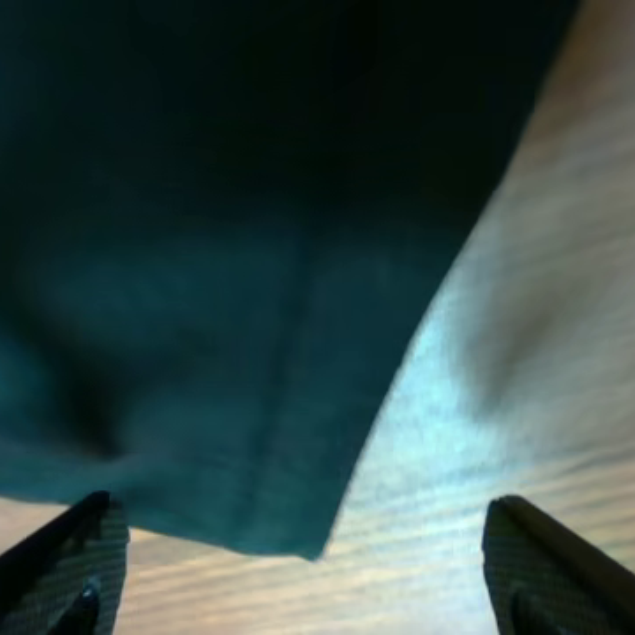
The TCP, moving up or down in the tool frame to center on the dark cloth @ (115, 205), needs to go 2.1 inches up.
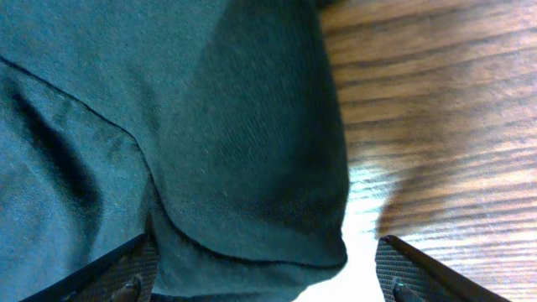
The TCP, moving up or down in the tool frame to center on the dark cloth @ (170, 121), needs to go 1.7 inches up.
